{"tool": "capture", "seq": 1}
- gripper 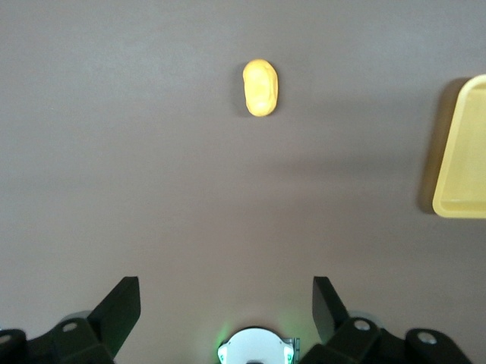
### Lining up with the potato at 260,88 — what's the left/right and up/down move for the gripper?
Depth aside, aligning with the potato at 260,88 needs a move of 34 millimeters to the right and 188 millimeters up.

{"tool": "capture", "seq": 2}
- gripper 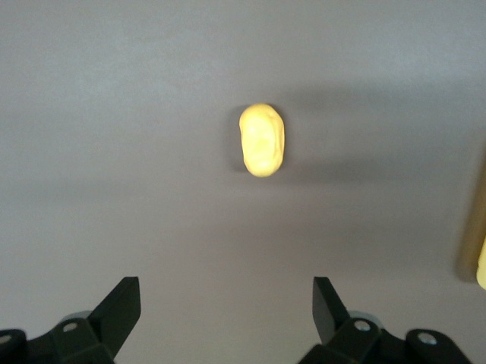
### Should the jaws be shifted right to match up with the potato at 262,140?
yes

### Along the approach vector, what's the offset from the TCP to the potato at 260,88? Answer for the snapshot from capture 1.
Ignoring sideways offset, the potato at 260,88 is ahead of the fingertips along the approach axis by 317 millimeters.

